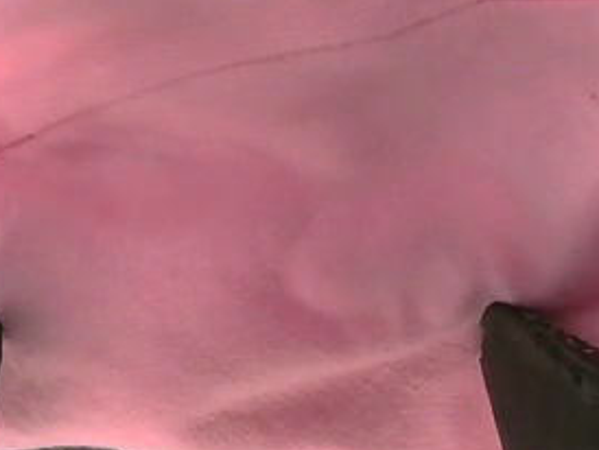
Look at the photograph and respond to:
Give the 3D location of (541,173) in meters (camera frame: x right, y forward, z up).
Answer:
(0.034, 0.122, 0.007)

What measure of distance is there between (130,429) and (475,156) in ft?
0.272

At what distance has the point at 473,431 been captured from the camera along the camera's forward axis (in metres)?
0.155

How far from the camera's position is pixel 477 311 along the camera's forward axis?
13.9 centimetres

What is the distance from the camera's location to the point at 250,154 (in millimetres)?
142

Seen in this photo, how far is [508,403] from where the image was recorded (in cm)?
14.2

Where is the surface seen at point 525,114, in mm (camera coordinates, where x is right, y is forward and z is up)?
(31, 120, 15)

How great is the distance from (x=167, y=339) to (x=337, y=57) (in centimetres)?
5.8

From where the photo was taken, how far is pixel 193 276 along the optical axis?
148 millimetres

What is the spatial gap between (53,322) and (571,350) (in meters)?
0.088

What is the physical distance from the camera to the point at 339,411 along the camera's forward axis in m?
0.155

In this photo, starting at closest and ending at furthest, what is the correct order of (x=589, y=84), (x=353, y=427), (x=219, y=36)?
(x=589, y=84) < (x=219, y=36) < (x=353, y=427)

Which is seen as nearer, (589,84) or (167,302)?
(589,84)

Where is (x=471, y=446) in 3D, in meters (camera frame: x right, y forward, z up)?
(0.031, 0.156, -0.040)

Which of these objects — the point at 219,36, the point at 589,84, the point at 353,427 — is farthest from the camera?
the point at 353,427

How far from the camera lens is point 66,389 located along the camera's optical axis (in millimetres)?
157

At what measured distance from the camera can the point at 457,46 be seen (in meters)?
0.120

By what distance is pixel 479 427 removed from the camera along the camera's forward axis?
0.154 m

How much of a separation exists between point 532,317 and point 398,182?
0.030 meters

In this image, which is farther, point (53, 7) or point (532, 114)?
point (53, 7)

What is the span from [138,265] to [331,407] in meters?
0.043

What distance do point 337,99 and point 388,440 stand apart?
6.5 cm

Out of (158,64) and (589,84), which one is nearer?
(589,84)
